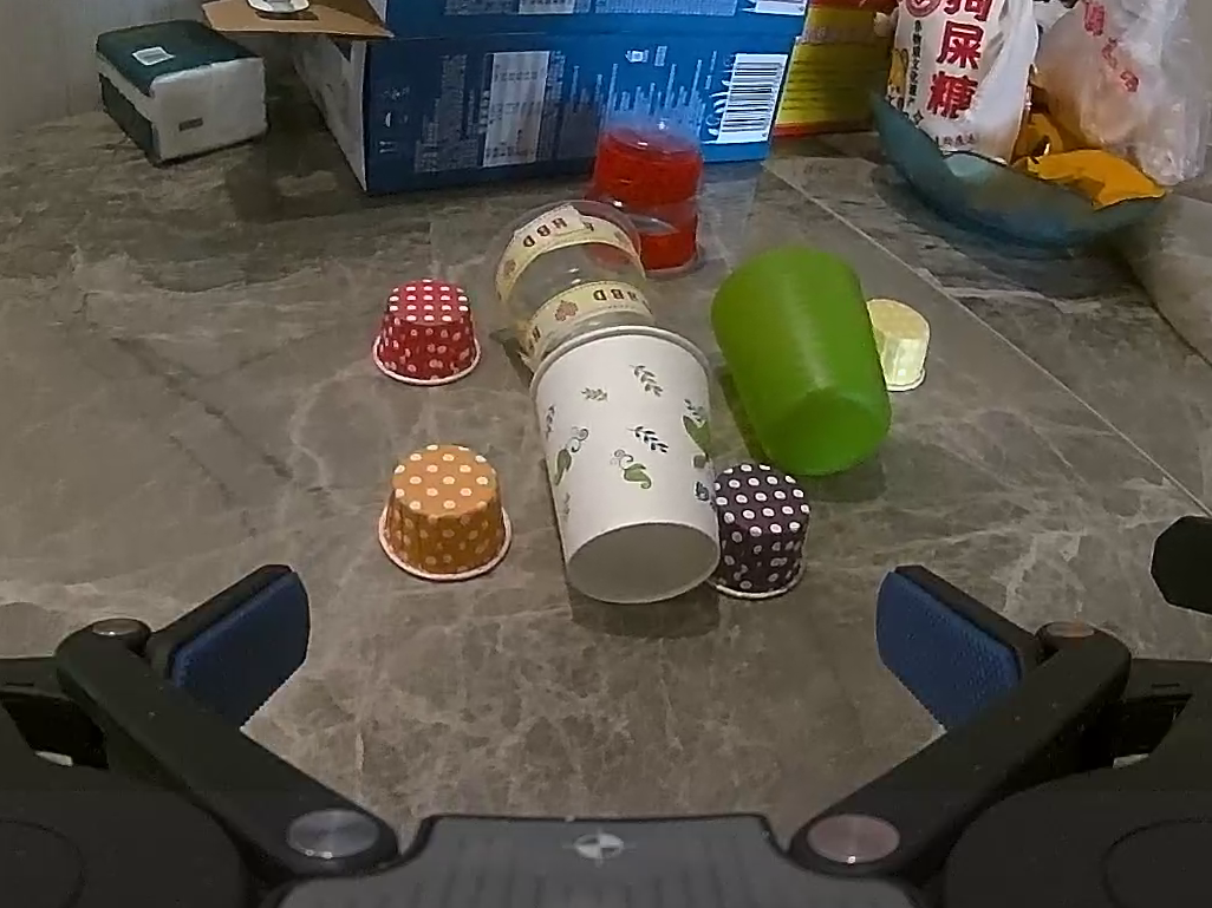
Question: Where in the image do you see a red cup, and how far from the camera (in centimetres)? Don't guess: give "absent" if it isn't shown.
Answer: column 647, row 191, 46.7 centimeters

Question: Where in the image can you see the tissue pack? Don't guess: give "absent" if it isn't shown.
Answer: column 181, row 91

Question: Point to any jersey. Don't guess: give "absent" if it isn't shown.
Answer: absent

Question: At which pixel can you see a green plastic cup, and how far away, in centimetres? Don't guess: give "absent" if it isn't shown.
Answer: column 805, row 363, 35.1 centimeters

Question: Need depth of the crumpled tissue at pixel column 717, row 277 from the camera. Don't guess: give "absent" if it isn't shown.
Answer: absent

